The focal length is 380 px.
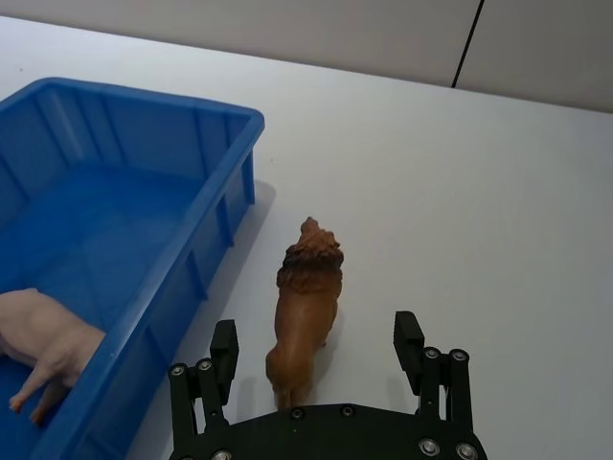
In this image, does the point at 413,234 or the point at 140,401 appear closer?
the point at 140,401

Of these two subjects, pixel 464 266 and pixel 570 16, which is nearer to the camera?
pixel 464 266

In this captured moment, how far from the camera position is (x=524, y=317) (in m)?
0.245

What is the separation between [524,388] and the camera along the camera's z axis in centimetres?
21.3

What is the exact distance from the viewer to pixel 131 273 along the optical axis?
246 mm

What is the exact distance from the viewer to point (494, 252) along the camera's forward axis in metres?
0.285

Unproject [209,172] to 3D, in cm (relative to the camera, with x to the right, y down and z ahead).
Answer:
(-7.7, -4.6, 30.3)

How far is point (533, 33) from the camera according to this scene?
0.412 meters

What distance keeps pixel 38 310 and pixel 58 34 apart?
0.471 m

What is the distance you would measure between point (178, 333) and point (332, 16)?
1.337ft

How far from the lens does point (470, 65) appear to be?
17.78 inches

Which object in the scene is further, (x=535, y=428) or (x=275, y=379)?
(x=535, y=428)

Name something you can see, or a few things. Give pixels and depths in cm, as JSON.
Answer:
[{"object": "brown lion-like doll", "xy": [304, 305], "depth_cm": 18.2}, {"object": "pink pig figurine", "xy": [43, 349], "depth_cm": 17.7}, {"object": "blue box", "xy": [142, 95], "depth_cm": 27.5}]

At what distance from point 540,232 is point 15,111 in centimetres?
40.0

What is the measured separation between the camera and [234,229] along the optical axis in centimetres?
27.5

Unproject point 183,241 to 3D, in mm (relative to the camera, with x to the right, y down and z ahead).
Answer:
(-59, 5, 183)

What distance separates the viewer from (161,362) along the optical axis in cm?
19.4

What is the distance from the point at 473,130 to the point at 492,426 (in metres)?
0.295
